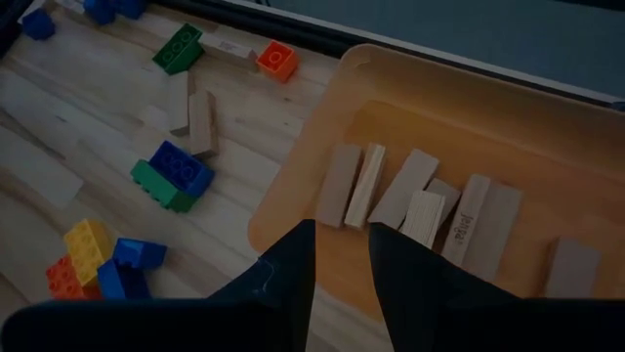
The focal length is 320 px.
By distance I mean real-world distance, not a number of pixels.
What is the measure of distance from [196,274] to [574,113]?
33.5 centimetres

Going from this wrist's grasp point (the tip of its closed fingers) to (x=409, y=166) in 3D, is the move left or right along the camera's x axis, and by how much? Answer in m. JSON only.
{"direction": "right", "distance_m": 0.069}

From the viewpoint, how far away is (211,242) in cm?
31.1

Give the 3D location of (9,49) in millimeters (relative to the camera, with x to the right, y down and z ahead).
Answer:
(-486, -203, 500)

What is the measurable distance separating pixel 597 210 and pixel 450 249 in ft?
0.385

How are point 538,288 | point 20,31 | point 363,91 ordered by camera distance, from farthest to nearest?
point 20,31
point 363,91
point 538,288

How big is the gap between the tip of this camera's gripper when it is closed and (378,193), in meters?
0.178

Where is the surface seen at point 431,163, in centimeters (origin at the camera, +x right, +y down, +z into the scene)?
(9.6, -1.1, 26.4)

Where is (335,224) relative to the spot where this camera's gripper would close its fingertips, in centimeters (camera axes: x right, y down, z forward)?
(0.6, 2.1, 16.0)

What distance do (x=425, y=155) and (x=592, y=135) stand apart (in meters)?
0.114

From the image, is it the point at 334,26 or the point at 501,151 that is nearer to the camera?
the point at 501,151

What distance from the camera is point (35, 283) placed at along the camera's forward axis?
13.70 inches

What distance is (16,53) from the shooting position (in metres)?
0.491

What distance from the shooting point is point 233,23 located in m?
0.385

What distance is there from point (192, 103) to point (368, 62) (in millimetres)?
202

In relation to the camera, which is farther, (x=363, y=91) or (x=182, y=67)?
(x=182, y=67)

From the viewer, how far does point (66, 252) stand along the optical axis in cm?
35.0

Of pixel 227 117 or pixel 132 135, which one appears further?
pixel 132 135

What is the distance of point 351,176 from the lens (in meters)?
0.278

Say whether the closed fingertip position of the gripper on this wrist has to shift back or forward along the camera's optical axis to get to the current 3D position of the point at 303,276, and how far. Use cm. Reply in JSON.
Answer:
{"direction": "back", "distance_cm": 3.5}

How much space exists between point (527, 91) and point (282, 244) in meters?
0.219

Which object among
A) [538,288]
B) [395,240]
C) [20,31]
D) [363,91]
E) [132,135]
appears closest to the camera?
[395,240]

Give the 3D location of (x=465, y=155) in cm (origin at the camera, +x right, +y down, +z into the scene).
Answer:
(13.0, -1.9, 27.5)

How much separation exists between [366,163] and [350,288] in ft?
0.349

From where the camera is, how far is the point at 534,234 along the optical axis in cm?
24.4

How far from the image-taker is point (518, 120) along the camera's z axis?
0.250 metres

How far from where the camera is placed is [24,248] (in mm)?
367
